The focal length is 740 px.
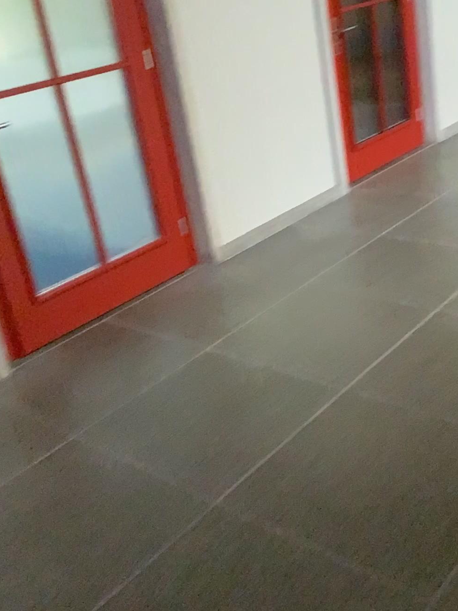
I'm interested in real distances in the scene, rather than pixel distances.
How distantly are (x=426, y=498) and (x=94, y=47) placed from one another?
2.67 meters

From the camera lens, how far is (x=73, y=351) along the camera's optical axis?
3.34 metres

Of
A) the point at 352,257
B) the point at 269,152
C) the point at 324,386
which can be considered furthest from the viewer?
the point at 269,152

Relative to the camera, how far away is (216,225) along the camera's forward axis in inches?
158

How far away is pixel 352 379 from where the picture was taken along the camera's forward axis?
271 centimetres

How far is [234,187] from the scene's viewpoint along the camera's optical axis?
4094 mm

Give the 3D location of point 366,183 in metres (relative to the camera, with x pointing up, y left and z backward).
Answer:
(0.80, -0.91, -4.82)

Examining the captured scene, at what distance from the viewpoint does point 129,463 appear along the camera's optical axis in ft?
8.12

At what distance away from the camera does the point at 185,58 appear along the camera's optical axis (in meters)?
3.68

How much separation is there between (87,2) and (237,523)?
2555 millimetres

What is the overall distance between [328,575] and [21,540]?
910 mm

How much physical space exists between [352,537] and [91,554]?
719mm

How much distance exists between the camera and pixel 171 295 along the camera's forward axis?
3708mm

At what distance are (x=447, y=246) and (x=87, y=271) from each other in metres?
1.77

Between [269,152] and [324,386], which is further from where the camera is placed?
[269,152]

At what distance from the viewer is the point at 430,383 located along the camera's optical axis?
2601mm

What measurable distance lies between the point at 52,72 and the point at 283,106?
1.57m

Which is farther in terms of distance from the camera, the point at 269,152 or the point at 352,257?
the point at 269,152

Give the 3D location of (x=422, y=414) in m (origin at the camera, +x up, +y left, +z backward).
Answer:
(-0.36, -0.64, -2.44)

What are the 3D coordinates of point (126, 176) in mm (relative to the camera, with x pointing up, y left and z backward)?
(639, 512, -3664)

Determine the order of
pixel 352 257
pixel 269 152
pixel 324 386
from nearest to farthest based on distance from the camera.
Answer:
pixel 324 386 → pixel 352 257 → pixel 269 152

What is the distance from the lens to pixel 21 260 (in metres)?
3.22
